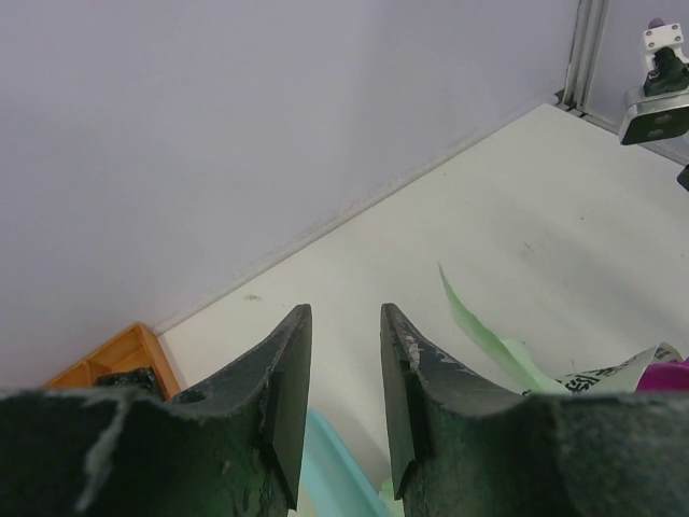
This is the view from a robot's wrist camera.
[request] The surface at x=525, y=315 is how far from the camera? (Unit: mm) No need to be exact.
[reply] 540 millimetres.
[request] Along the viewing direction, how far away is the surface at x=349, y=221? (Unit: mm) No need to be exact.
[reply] 715 millimetres.
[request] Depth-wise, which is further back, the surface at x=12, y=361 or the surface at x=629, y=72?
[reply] The surface at x=629, y=72.
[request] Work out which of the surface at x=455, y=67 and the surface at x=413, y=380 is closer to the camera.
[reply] The surface at x=413, y=380.
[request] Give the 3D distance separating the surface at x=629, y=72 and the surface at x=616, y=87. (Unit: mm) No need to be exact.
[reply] 35 millimetres.
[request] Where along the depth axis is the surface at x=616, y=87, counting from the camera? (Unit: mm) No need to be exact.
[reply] 735 millimetres.
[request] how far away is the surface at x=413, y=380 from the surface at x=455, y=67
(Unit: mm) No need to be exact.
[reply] 661 millimetres.
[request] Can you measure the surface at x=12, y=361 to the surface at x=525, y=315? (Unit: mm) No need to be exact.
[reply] 686 millimetres.
